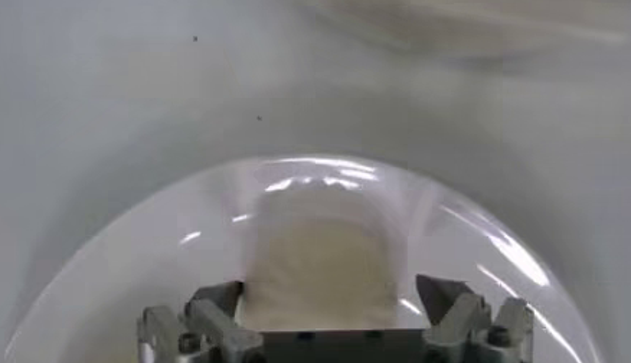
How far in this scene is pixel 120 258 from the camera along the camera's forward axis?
0.780 feet

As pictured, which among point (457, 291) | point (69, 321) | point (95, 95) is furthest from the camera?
point (95, 95)

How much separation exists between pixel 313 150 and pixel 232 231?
0.214 ft

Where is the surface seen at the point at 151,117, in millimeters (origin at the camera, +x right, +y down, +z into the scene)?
(-93, -36, 271)

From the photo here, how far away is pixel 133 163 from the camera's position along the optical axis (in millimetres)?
267

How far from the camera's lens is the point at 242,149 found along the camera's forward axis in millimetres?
271

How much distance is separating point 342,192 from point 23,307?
18.2cm

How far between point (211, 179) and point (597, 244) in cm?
22.3

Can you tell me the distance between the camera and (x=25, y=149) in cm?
26.5

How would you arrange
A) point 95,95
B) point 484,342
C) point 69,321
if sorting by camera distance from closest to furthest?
point 484,342
point 69,321
point 95,95

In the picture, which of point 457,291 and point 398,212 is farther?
point 398,212

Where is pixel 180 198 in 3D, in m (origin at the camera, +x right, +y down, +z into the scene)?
(-0.068, 0.008, 0.240)

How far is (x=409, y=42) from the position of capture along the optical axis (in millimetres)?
284

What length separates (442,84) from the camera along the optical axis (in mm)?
282

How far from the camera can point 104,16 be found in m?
0.277

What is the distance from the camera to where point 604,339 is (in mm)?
267

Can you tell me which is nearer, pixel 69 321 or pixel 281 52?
pixel 69 321

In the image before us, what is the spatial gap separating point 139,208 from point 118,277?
3.7cm

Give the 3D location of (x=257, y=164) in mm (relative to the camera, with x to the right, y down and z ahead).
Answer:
(-30, -8, 242)

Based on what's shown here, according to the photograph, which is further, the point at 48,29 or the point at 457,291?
the point at 48,29

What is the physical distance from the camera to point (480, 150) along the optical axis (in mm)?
277

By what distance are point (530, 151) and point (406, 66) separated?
0.089 m

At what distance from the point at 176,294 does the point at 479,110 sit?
20.1cm
